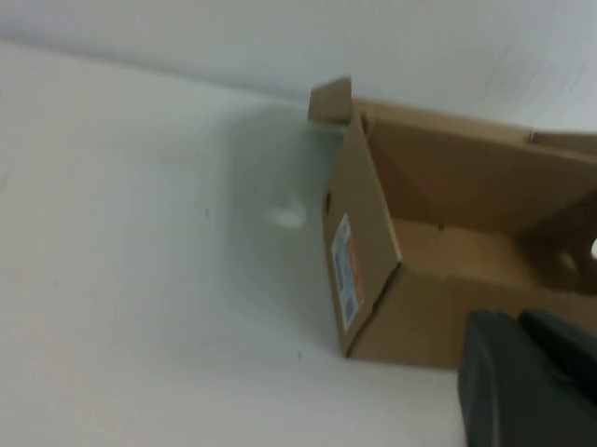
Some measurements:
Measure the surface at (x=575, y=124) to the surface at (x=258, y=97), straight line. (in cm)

45.5 cm

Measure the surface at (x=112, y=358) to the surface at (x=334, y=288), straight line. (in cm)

20.1 cm

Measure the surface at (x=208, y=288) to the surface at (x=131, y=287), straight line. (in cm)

6.3 cm

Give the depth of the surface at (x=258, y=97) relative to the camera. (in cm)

76.3 cm

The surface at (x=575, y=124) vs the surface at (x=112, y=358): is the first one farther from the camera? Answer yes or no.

yes

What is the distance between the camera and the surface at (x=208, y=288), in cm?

49.1 cm

